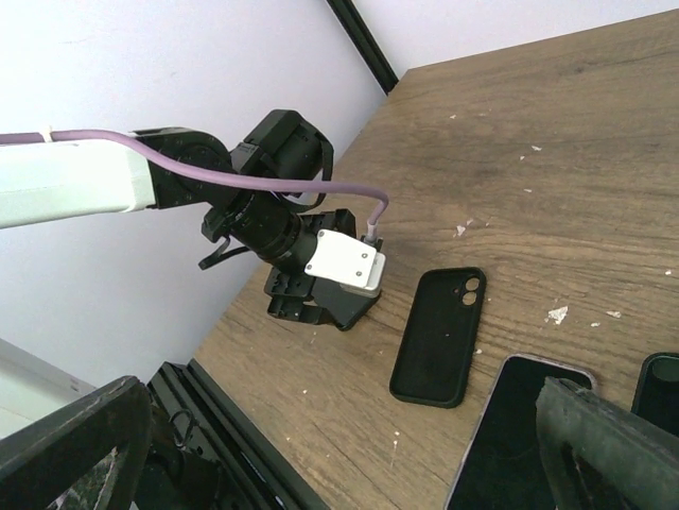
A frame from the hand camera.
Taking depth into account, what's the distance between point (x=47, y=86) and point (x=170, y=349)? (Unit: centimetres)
44.2 cm
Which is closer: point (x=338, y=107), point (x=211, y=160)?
point (x=211, y=160)
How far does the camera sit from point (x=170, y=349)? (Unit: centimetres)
72.8 cm
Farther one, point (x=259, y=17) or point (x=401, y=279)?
point (x=259, y=17)
